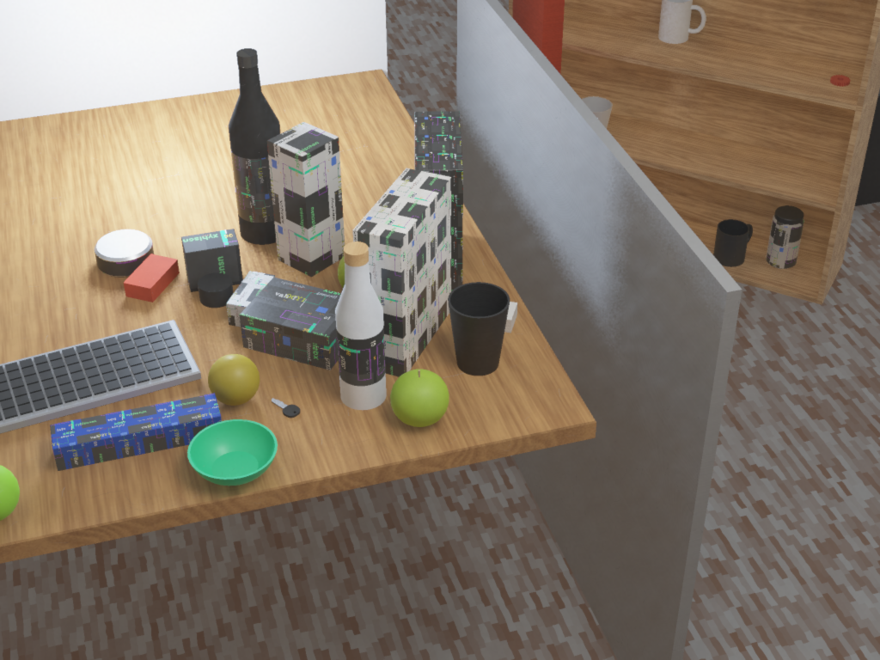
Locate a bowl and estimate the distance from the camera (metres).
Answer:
(232, 451), 1.655 metres

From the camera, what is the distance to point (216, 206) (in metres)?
2.13

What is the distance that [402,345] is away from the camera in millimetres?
1742

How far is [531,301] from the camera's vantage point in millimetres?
2398

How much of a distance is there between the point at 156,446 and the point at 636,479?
767 mm

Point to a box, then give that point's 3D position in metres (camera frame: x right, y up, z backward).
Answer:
(307,198), at (-0.189, 0.187, -1.887)

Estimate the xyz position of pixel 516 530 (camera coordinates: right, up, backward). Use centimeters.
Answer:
(14.7, -38.4, -254.1)

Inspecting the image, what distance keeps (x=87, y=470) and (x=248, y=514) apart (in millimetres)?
965

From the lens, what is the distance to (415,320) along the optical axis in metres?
1.76

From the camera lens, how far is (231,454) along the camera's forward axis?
1.65 m

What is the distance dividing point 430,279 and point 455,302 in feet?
0.16

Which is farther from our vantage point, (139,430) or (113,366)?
(113,366)

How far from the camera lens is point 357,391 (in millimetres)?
1705

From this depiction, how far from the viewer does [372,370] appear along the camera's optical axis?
1.69 metres

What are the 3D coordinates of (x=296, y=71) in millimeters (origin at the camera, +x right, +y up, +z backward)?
(-268, 481, -2476)

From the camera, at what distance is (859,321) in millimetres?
3071

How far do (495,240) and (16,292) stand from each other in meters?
0.95

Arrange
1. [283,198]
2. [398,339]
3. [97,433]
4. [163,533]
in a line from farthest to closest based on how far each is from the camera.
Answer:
[163,533]
[283,198]
[398,339]
[97,433]
